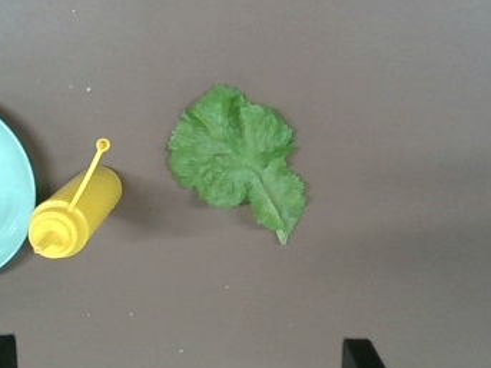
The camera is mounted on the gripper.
Query: With y measured downward from the top of the image, whose center has the lower y number, the yellow squeeze bottle at (66,219) or the lettuce leaf?
Result: the lettuce leaf
Query: Which side edge of the image does the lettuce leaf manage to be nearer to than the yellow squeeze bottle at (66,219), left or right?
Result: right
Query: If the lettuce leaf were turned to face the yellow squeeze bottle at (66,219), would it be facing to the right or left in the photo?
Result: left
Query: If this photo were flipped upside down, would the lettuce leaf appear below the yellow squeeze bottle at (66,219)?
Result: yes
